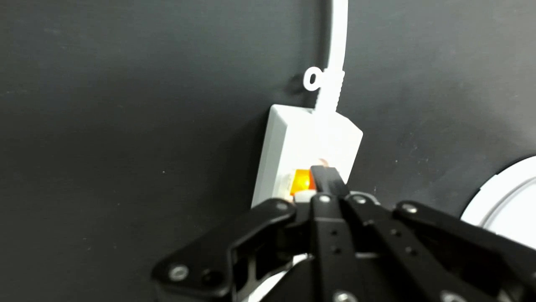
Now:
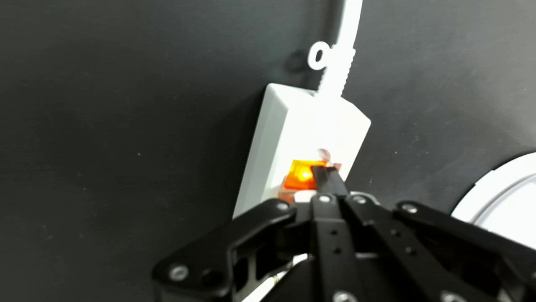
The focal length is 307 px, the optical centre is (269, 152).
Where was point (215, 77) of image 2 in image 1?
[226, 102]
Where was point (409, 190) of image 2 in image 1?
[413, 196]
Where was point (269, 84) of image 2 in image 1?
[273, 105]
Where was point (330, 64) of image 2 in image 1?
[323, 85]
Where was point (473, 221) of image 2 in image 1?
[481, 225]
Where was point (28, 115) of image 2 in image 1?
[74, 143]
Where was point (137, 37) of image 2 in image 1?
[161, 74]
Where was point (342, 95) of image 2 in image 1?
[337, 111]
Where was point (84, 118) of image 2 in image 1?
[118, 142]
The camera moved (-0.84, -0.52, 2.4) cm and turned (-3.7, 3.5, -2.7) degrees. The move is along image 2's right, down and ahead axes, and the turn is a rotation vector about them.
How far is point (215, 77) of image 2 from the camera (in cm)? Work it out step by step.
Same point in image 1: (226, 102)
Lens distortion: small
Corrected for the turn = (226, 102) rotated by (3.7, -3.5, 2.7) degrees = (209, 78)
Parallax in x = 209 - 215 = -6 px, too small to triangulate
Estimated depth ≈ 16.8 cm
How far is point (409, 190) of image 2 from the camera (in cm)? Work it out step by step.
Same point in image 1: (413, 196)
Lens distortion: small
Corrected for the turn = (413, 196) rotated by (3.7, -3.5, 2.7) degrees = (388, 181)
Parallax in x = 388 - 409 = -21 px
Pixels from centre = 388 - 269 = 119 px
Depth = (focal length * move right - pixels from centre * move ahead) / parallax = (307 * (-0.84) - 119 * 2.4) / (-21) = (-257.88 - 285.6) / (-21) = -543.48 / (-21) = 25.9 cm
